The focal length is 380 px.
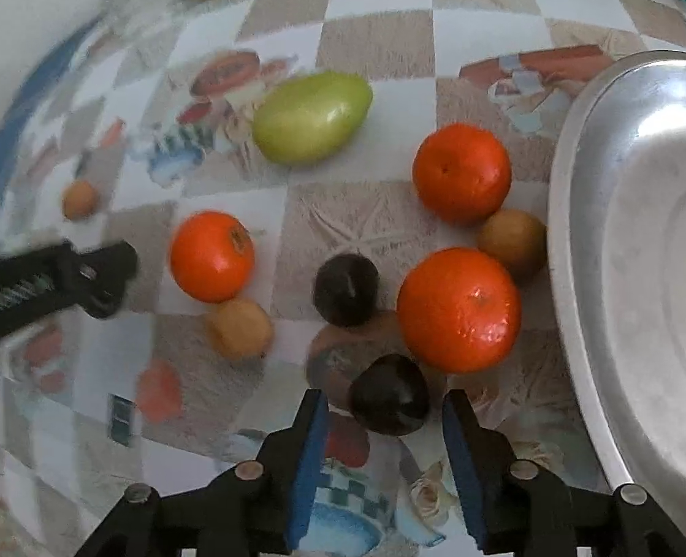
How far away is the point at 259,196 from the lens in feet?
0.569

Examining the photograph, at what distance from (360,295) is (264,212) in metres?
0.070

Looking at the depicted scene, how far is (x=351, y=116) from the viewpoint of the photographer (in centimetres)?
14.6

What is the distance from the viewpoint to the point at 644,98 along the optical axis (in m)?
0.112

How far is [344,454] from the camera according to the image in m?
0.128

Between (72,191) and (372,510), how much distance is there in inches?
9.96

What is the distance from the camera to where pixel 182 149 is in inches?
7.90

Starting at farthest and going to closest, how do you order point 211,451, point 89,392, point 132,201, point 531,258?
1. point 132,201
2. point 89,392
3. point 211,451
4. point 531,258

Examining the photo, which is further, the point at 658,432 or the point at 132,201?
the point at 132,201

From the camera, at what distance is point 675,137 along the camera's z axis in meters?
0.120

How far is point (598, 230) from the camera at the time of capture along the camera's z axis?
120 mm

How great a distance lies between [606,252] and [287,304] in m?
0.131

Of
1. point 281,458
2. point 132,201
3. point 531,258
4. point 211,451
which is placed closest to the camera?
point 281,458

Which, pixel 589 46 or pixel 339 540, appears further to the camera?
pixel 589 46

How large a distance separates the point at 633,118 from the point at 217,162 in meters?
0.205

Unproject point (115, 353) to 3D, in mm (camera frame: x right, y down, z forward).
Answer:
(-124, 38, 174)

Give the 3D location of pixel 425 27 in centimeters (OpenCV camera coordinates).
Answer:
(4.2, -14.5, 17.7)

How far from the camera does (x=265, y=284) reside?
15.9 cm

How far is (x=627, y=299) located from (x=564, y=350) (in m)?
0.055

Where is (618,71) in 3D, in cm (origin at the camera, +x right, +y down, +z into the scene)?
(11.0, -9.0, 10.7)

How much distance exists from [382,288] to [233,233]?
6.2cm

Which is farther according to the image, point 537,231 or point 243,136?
point 243,136

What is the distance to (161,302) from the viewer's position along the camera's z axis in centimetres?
17.3
